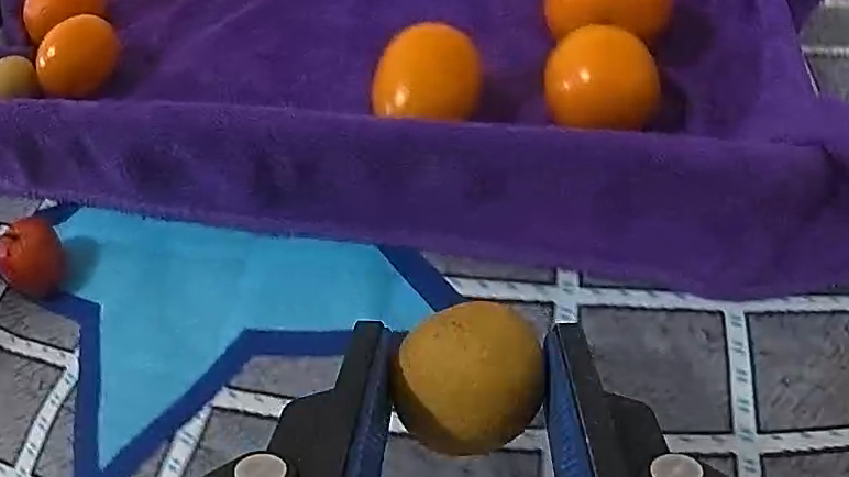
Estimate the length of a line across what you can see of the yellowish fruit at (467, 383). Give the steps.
Actual span ≈ 2.6 cm
Edges: (467, 302), (467, 455)
Span in the image = 455 - 302 = 153 px
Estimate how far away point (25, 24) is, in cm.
24.9
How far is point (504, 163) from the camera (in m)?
0.157
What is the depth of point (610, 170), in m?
0.153
